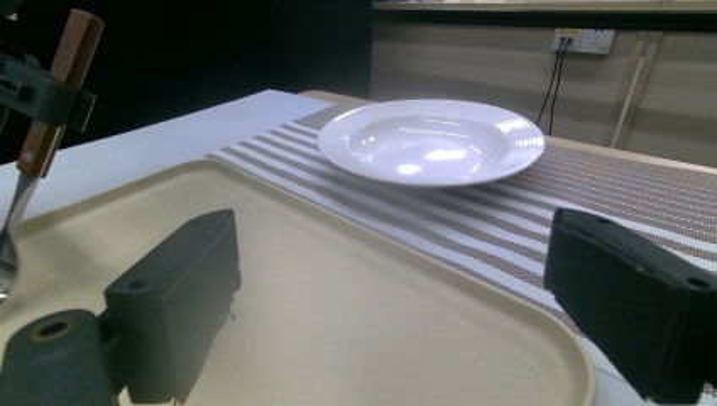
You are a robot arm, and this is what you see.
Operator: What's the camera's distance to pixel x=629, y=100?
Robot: 1223 millimeters
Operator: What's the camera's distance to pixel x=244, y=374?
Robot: 183 millimeters
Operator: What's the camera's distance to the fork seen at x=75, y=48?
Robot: 202 millimeters
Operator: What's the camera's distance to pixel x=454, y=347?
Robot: 188 millimeters
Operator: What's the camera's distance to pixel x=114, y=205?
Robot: 332 millimeters
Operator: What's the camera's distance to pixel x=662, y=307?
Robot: 63 millimeters
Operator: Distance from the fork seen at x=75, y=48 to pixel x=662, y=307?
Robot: 271 millimeters
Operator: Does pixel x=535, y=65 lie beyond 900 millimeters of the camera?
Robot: yes
